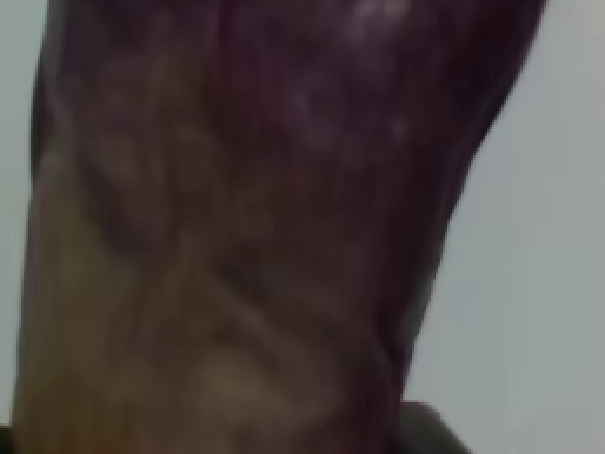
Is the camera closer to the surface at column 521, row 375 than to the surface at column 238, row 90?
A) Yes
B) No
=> B
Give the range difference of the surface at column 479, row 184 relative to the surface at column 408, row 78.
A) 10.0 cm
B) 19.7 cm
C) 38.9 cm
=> B
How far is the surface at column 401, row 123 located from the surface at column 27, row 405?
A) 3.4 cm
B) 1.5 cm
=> A
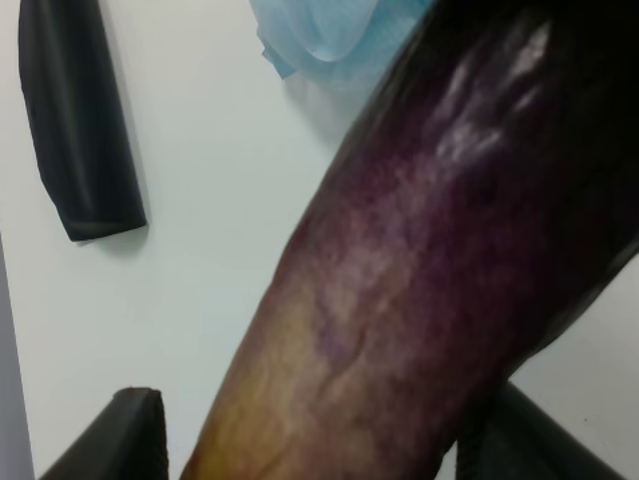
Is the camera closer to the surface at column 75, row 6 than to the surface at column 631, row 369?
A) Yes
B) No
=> B
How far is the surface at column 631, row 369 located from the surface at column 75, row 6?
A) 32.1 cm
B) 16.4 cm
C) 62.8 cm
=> A
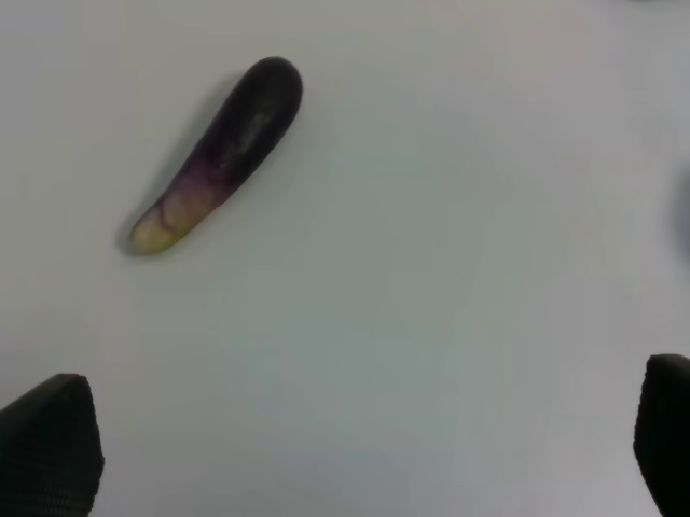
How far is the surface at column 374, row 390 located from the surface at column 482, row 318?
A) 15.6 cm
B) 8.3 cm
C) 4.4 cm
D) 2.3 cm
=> B
